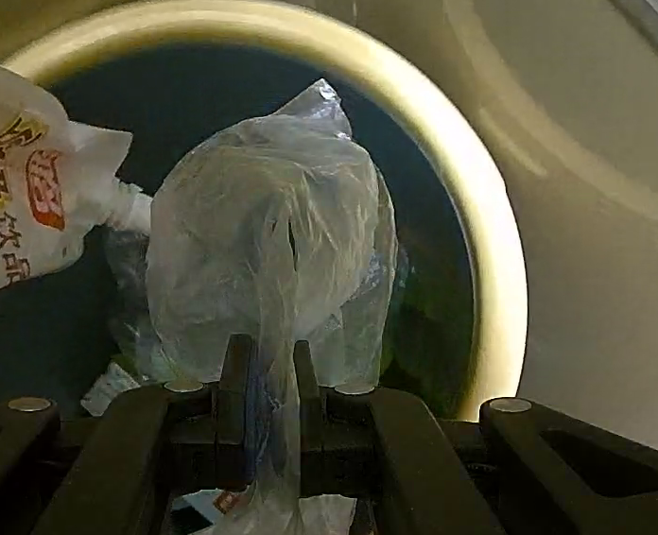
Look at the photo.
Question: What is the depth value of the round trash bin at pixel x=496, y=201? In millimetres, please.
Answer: The camera is 287 millimetres from the round trash bin at pixel x=496, y=201.

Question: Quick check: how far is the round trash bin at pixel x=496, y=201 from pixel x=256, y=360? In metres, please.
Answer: Roughly 0.188 metres.

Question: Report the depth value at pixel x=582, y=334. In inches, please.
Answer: 12.8 inches.

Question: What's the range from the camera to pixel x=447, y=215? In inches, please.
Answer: 12.2 inches.

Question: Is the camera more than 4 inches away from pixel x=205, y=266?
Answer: yes

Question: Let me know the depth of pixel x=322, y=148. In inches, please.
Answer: That's 7.5 inches.

